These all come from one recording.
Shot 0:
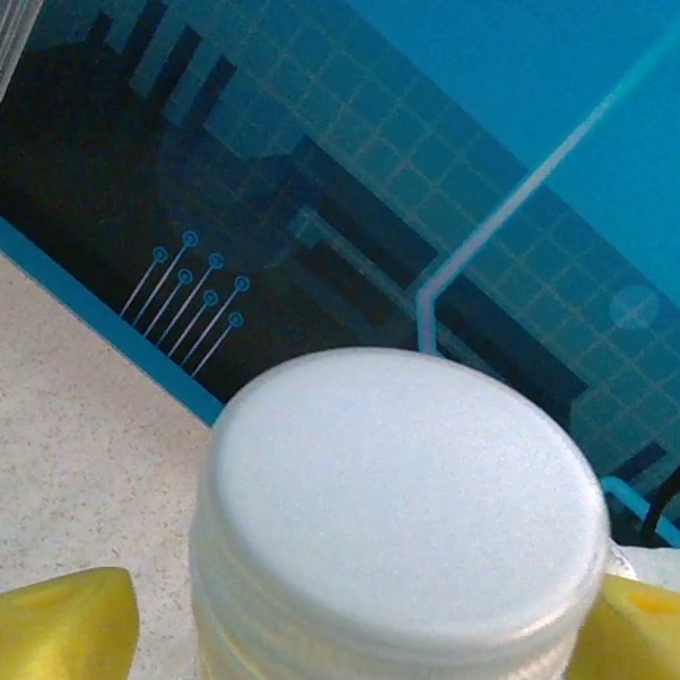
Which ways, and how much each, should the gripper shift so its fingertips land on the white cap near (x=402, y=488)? Right 0.005 m, up 0.037 m and back 0.021 m.
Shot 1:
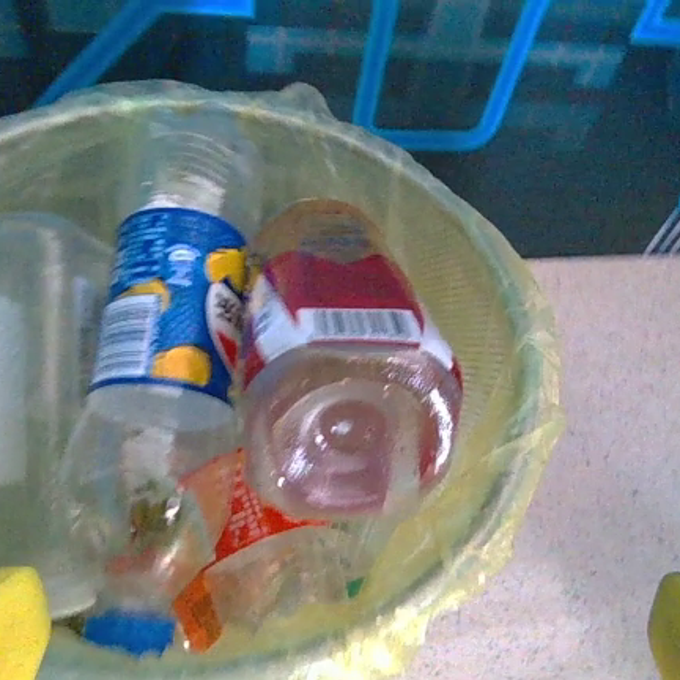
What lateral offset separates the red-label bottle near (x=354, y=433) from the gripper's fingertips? Right 0.002 m.
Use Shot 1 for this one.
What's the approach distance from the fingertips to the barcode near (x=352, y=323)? 0.098 m.
